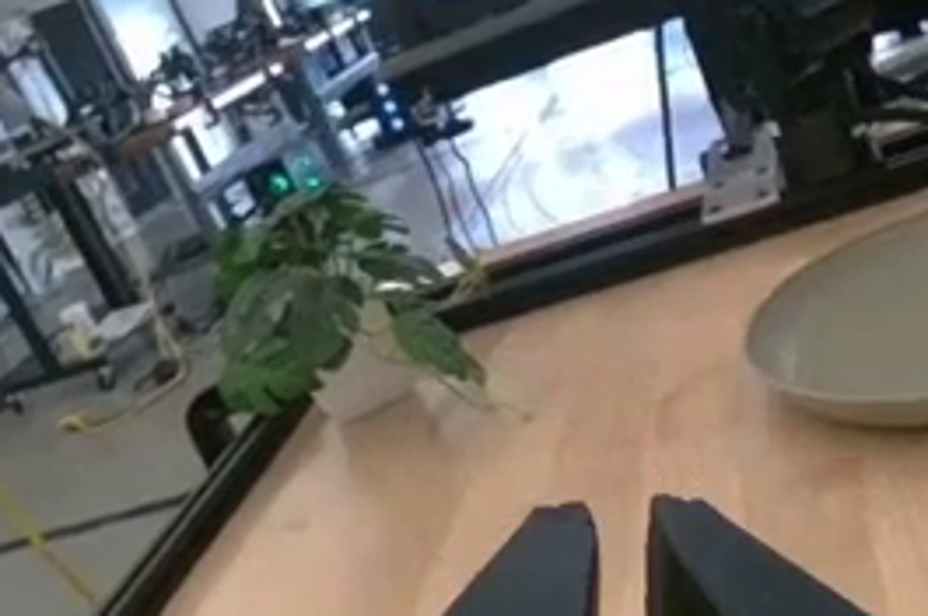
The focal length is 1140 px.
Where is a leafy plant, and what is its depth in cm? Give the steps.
Location: (320, 260)
Opposite edges: (229, 308), (441, 282)
Span in pixels = √((441 - 229)² + (308 - 282)²) = 214 px
Real span ≈ 12.5 cm
Distance = focal length × real span / span in pixels = 1140 × 12.5 / 214 = 66.6 cm
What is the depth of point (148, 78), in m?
4.213
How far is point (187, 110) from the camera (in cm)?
402.6
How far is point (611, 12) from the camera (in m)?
1.061
